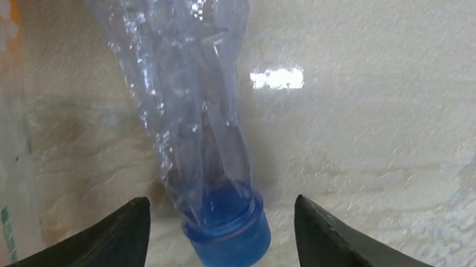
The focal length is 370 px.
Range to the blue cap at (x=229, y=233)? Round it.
I'd say 14 centimetres.
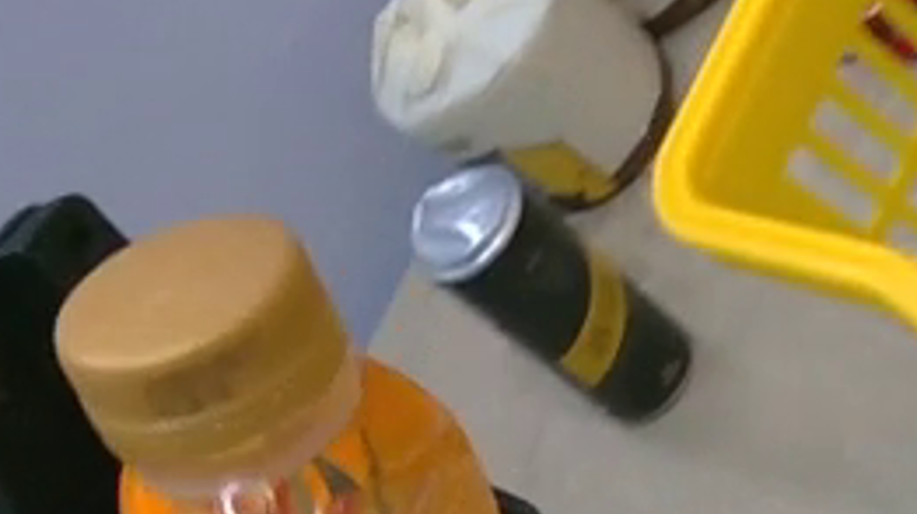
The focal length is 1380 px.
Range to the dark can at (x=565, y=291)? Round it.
I'd say 58 centimetres.
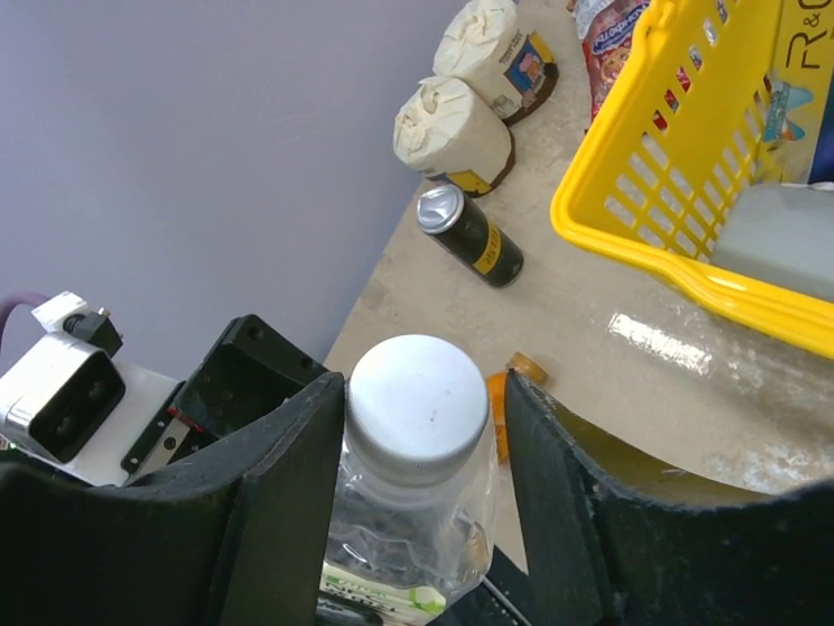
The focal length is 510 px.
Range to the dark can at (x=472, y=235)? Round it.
I'd say 52 centimetres.
